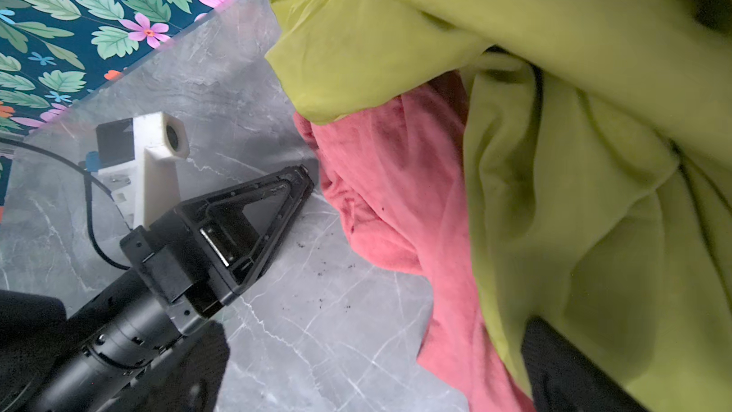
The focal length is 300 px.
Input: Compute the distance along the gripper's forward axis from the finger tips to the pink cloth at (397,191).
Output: 0.087 meters
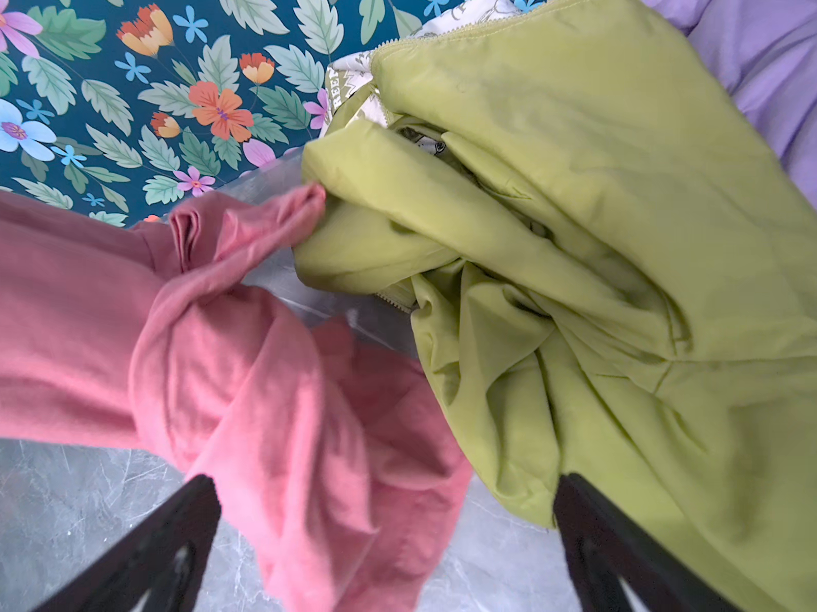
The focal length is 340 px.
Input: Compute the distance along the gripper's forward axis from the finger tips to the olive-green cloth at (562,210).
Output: 0.121 meters
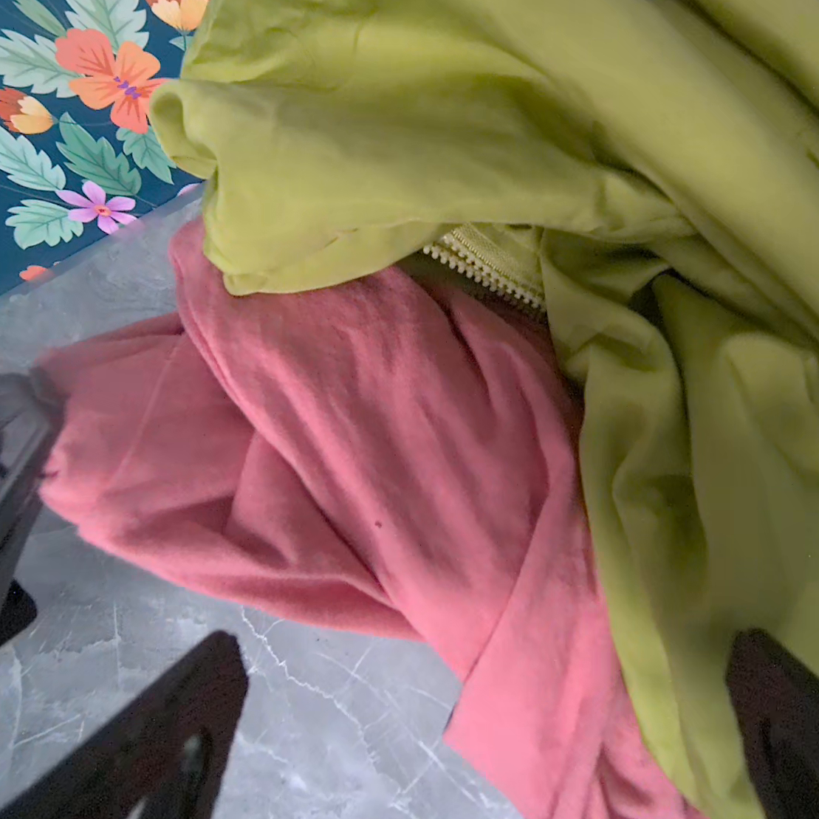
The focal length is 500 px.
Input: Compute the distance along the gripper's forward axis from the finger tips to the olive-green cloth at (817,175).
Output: 0.052 meters
